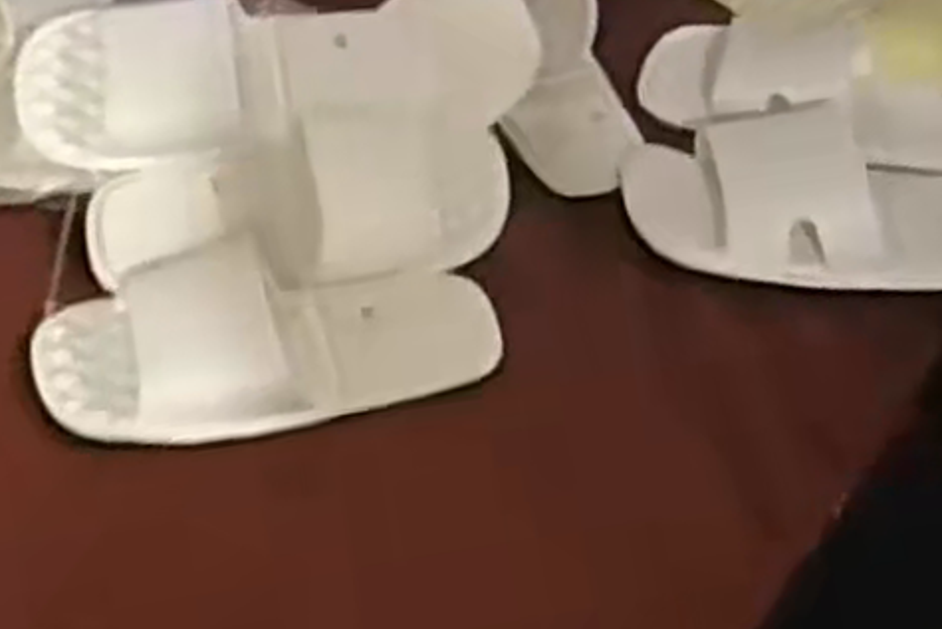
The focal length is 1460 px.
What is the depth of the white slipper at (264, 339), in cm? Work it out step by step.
Opposite edges: (34, 387), (481, 288)
Actual size across the line of sight ≈ 23.7 cm
Apparent size = √((481 - 34)² + (387 - 288)²) = 458 px
Depth = focal length × actual size / apparent size = 1460 × 23.7 / 458 = 75.6 cm
